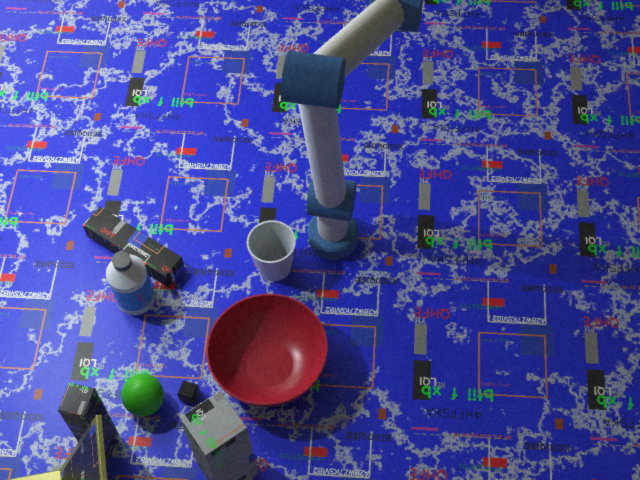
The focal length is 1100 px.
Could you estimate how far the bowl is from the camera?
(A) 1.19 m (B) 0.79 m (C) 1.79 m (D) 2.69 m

(C) 1.79 m

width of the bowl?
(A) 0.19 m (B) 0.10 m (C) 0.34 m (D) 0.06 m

(A) 0.19 m

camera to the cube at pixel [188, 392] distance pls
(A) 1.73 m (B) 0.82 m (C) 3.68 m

(A) 1.73 m

